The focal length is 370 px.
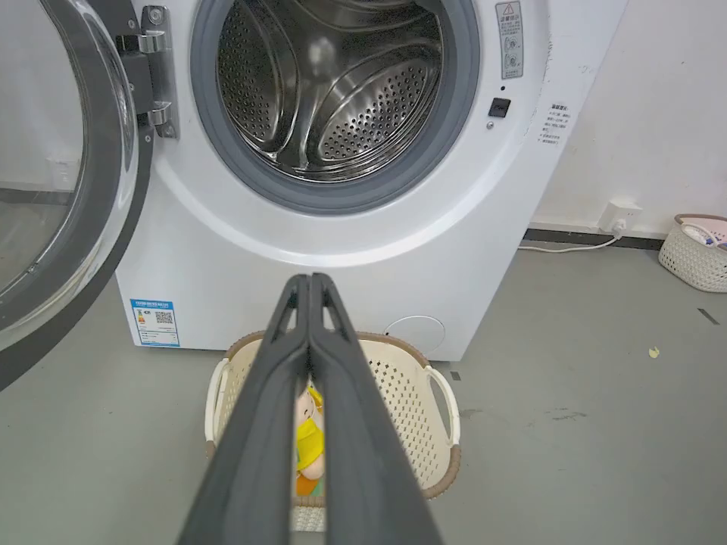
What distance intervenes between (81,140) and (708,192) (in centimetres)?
163.8

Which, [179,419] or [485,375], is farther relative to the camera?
[485,375]

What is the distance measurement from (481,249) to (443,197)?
0.103m

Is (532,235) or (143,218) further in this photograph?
(532,235)

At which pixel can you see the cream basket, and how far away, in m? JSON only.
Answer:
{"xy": [438, 378], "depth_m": 0.513}

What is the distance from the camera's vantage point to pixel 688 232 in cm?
117.1

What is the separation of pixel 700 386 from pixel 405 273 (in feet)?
2.438

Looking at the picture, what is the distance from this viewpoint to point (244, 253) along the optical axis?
528mm

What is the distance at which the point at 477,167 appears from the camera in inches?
20.24

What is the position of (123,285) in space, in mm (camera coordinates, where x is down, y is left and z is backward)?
(22, 374, -533)

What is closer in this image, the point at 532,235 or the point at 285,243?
the point at 285,243

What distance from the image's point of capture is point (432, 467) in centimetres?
47.2

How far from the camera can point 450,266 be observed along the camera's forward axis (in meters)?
0.588

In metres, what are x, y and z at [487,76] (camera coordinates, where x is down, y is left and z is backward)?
(-0.234, -0.146, -0.447)

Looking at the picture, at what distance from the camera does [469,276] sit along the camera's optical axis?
606 mm

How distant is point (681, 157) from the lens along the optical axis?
3.755ft

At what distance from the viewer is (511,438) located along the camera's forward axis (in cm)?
65.9

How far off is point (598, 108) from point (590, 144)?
9.8 cm
